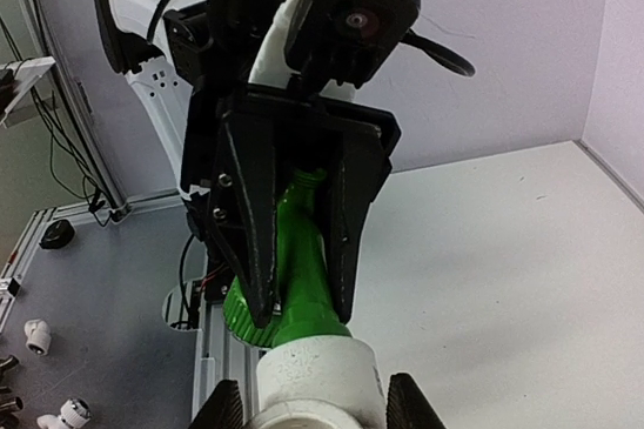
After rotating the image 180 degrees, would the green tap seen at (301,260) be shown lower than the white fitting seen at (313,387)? yes
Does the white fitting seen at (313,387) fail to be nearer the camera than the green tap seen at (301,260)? no
